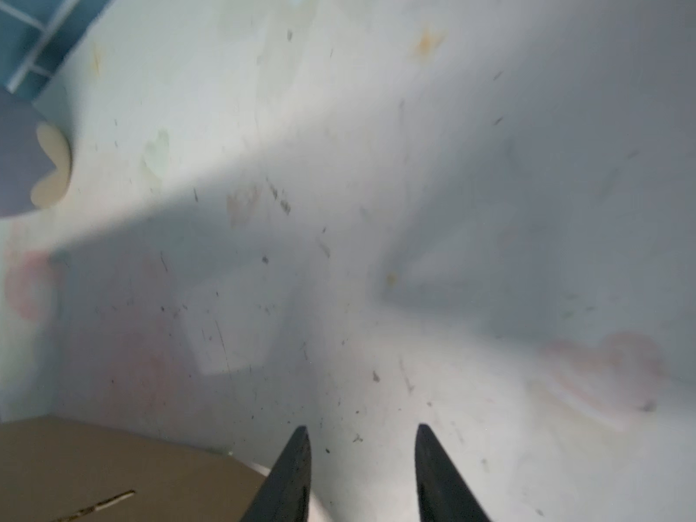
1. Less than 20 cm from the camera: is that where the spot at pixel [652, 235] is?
Yep
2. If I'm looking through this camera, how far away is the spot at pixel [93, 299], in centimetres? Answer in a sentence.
From the lens, the spot at pixel [93, 299] is about 28.3 cm away.
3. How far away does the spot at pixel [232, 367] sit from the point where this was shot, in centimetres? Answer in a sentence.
From the viewpoint of this photo, the spot at pixel [232, 367] is 19.3 cm away.
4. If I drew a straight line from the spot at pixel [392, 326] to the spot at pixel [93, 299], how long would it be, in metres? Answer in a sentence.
From the spot at pixel [392, 326] to the spot at pixel [93, 299] it is 0.295 m.
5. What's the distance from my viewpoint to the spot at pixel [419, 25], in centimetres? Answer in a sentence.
The depth of the spot at pixel [419, 25] is 14.4 cm.
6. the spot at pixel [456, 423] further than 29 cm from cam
Nope
